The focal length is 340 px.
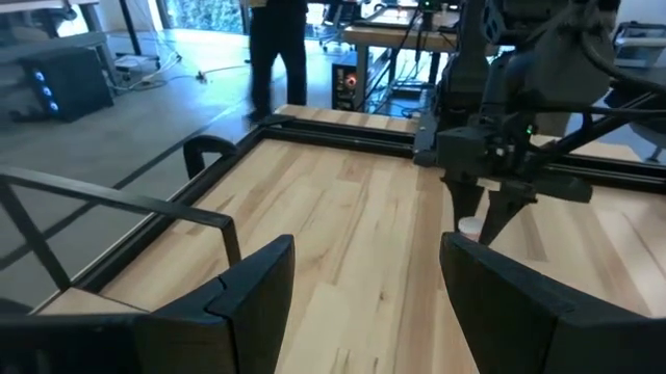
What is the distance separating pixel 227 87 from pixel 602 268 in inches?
142.11

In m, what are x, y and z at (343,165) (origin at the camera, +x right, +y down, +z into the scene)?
(0.014, -0.044, 0.608)

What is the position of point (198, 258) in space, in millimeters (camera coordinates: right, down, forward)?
(-171, 84, 416)

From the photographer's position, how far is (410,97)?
2.844 metres

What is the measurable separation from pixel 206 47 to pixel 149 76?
114.1cm

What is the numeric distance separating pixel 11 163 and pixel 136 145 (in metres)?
0.746

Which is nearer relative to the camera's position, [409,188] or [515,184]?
[515,184]

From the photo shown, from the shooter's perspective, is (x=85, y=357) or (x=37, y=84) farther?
(x=37, y=84)

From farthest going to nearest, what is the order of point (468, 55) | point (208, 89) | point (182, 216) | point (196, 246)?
point (208, 89), point (468, 55), point (196, 246), point (182, 216)

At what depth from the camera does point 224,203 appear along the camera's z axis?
0.512 m

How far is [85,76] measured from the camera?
2828 millimetres

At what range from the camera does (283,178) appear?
570 mm

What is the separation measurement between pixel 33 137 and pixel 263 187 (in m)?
2.963

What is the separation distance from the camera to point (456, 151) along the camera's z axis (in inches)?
12.66

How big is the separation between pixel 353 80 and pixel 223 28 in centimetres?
262.9

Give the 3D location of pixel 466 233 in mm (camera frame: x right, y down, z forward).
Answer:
(144, 47, 371)

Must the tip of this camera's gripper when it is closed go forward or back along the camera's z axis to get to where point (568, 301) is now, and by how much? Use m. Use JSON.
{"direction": "back", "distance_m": 0.048}

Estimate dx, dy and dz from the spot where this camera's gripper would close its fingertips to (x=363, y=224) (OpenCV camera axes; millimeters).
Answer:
(28, 30, 364)

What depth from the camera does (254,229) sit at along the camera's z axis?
0.463 metres

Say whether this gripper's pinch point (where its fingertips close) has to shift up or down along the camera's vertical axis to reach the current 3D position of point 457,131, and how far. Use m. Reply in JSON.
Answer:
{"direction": "up", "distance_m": 0.077}

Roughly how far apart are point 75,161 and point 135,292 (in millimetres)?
2442

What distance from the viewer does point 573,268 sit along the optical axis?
0.409 m

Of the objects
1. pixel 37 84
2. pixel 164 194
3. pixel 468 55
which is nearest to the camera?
pixel 468 55

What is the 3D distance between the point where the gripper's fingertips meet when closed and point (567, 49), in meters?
0.262

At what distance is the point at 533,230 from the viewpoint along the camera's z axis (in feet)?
1.532

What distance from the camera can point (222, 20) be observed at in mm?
4233

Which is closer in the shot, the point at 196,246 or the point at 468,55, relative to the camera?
the point at 196,246
